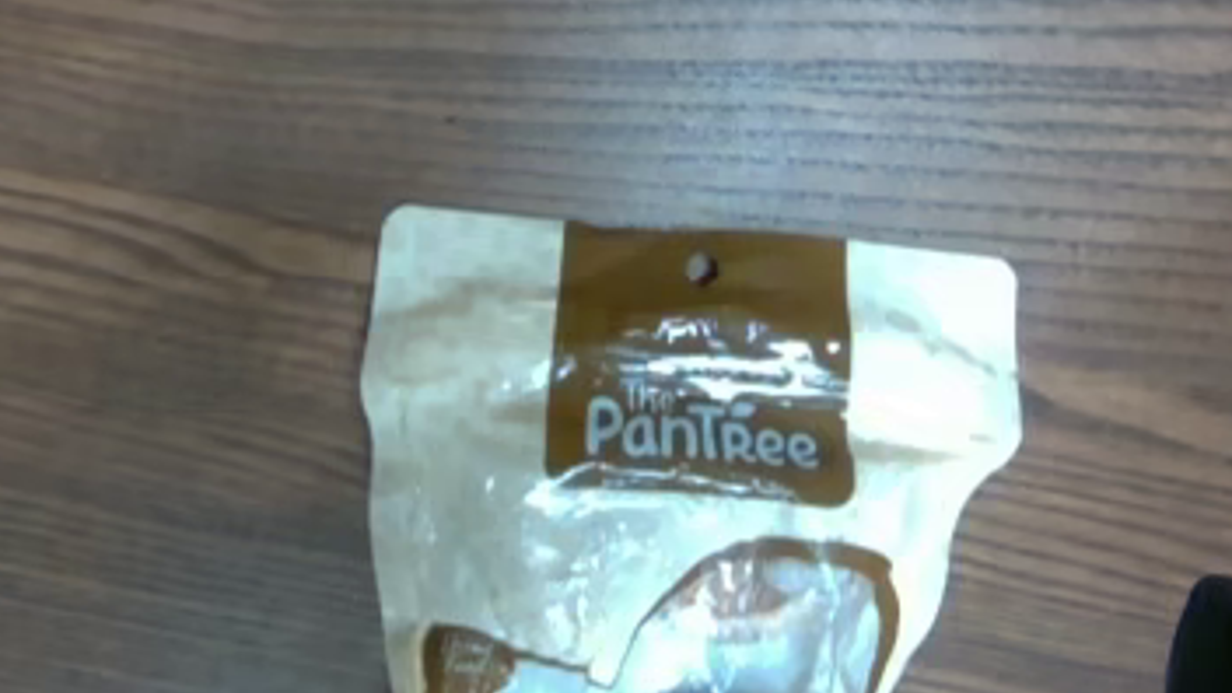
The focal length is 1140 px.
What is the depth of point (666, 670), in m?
0.26
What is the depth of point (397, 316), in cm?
27.3
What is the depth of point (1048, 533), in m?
0.28
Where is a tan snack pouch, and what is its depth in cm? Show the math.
Position in the image: (694, 411)
Opposite edges: (372, 535), (950, 535)
Size in the image = 950 - 372 = 578 px
Physical size ≈ 14.0 cm
Distance from the camera = focal length × physical size / size in the image = 1140 × 14.0 / 578 = 27.6 cm
